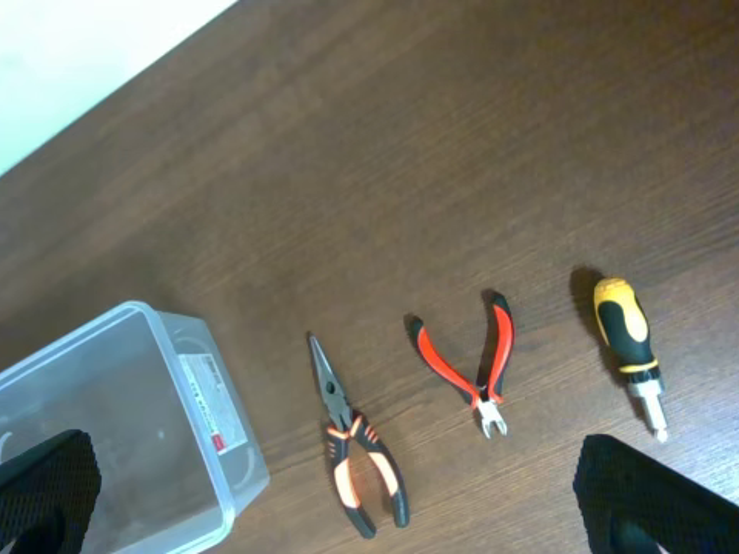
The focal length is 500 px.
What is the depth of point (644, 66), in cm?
38.8
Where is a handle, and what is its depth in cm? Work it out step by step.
Location: (622, 320)
Edges: (608, 279), (639, 371)
Size in pixels = √((639 − 608)² + (371 − 279)²) = 97 px
Real size ≈ 6.7 cm
Depth = focal length × real size ÷ size in pixels = 500 × 6.7 ÷ 97 = 34.5 cm
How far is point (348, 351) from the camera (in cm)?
42.6
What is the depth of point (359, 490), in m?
0.412
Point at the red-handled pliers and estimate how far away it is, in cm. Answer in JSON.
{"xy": [482, 393], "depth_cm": 38.7}
